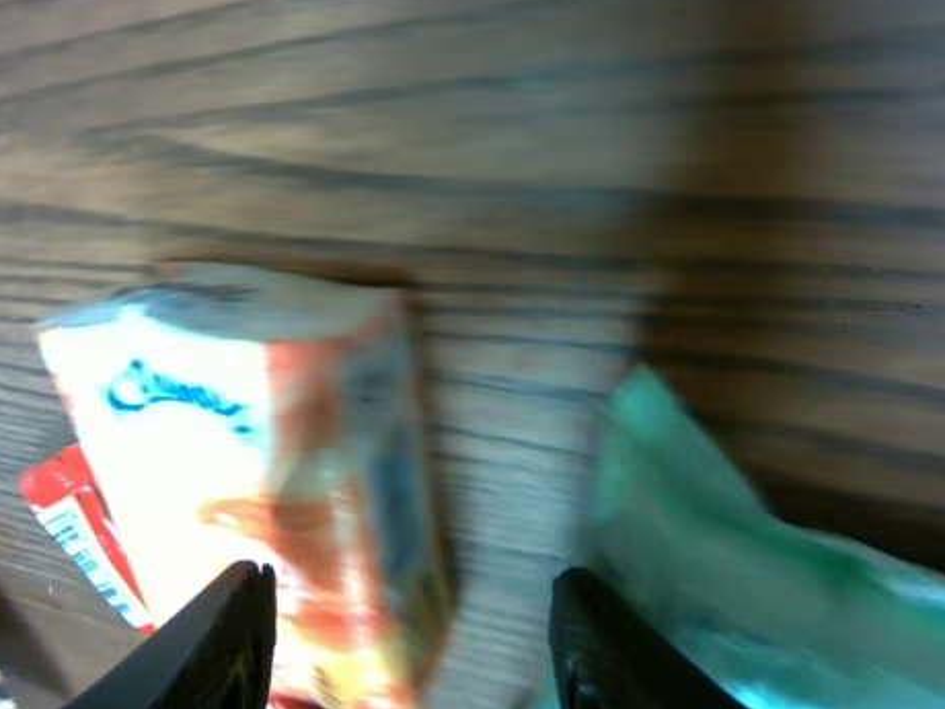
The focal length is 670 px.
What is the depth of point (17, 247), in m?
0.128
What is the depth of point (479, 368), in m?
0.105
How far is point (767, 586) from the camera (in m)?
0.095
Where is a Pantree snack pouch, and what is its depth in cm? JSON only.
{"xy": [233, 370], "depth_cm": 8.8}
